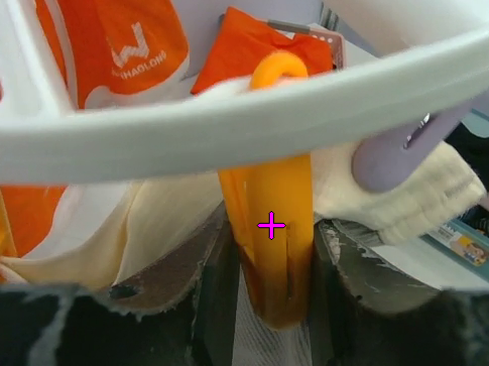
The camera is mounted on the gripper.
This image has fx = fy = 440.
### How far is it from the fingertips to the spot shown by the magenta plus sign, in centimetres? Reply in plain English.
The distance from the fingertips to the spot shown by the magenta plus sign is 5.3 cm.

